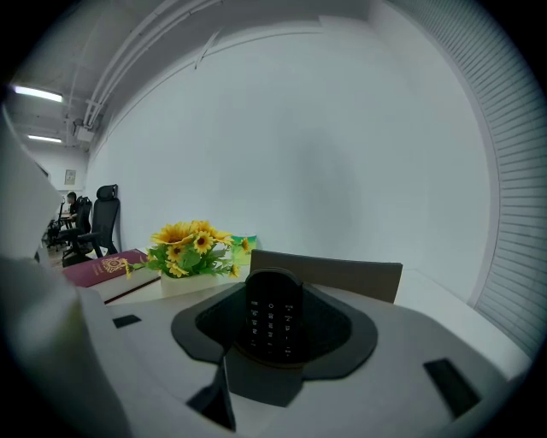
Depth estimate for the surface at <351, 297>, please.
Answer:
approximately 63 mm
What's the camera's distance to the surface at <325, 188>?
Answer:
approximately 428 mm
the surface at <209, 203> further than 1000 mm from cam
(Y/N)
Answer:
N
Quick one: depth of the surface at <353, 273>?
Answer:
approximately 116 mm
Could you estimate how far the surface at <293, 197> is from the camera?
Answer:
approximately 457 mm
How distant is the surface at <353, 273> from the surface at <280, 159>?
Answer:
approximately 446 mm
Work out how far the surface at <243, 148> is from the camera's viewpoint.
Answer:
approximately 487 mm
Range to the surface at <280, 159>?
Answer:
approximately 456 mm
